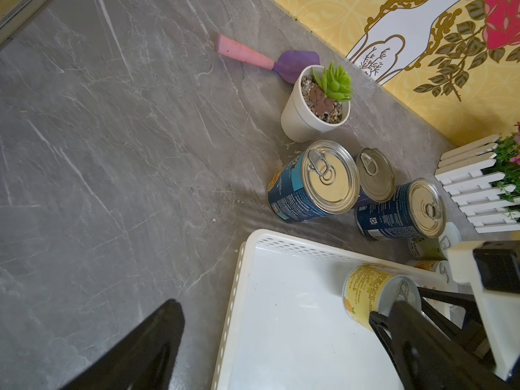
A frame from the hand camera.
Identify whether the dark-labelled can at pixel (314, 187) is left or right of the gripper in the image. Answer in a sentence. To grasp the dark-labelled can at pixel (314, 187), the jaws have to slide right.
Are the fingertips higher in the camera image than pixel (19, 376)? Yes.
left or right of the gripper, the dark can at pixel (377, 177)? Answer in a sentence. To line up with the dark can at pixel (377, 177), the gripper must shift right.
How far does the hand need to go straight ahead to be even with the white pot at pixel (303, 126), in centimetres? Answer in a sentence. The remaining forward travel before the fingers are even with the white pot at pixel (303, 126) is 27.2 centimetres.
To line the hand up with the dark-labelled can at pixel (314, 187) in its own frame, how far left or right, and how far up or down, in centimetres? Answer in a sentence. The in-plane displacement from the gripper axis to the dark-labelled can at pixel (314, 187) amounts to 3.7 centimetres to the right and 2.3 centimetres down.
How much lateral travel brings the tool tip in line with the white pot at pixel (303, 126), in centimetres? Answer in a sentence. The lateral shift required before the jaws line up with the white pot at pixel (303, 126) is 3.3 centimetres to the right.
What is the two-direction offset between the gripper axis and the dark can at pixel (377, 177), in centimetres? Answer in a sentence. Aligning the claw with the dark can at pixel (377, 177) in the gripper's frame takes 13.2 centimetres to the right and 3.6 centimetres down.
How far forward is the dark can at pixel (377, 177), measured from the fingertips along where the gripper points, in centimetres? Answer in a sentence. The approach-axis offset between the TCP and the dark can at pixel (377, 177) is 21.4 centimetres.
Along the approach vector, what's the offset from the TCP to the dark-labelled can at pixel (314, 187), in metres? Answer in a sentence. The approach-axis offset between the TCP and the dark-labelled can at pixel (314, 187) is 0.161 metres.
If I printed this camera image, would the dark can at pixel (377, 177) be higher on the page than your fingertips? Yes.
